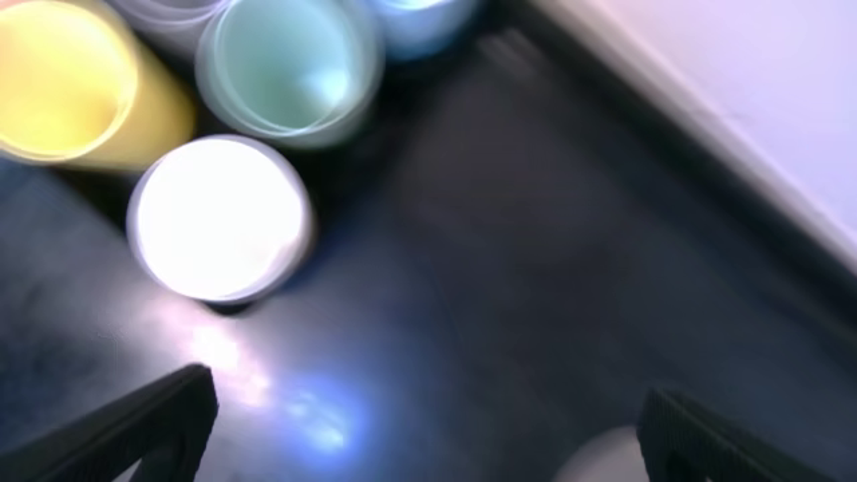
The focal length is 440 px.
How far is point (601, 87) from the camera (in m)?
0.29
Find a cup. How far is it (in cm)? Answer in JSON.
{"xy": [221, 225], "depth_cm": 20.4}
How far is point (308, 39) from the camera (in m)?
0.23
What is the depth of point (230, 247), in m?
0.20
